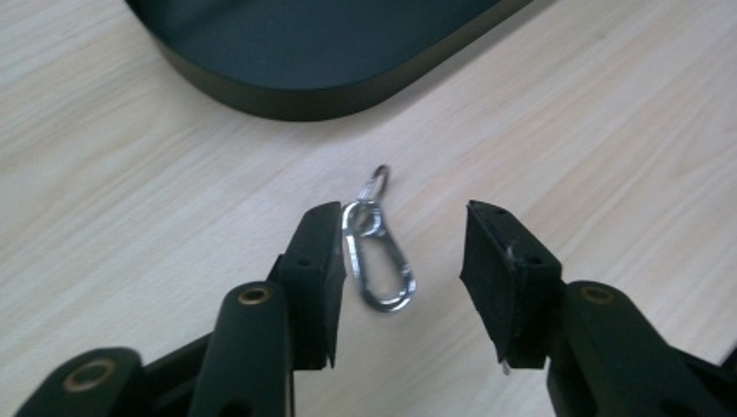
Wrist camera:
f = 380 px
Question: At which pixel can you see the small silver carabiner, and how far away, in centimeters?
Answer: (378, 261), 16.3 cm

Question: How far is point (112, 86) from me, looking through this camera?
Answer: 16.4 cm.

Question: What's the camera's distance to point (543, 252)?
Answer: 7.7 cm.

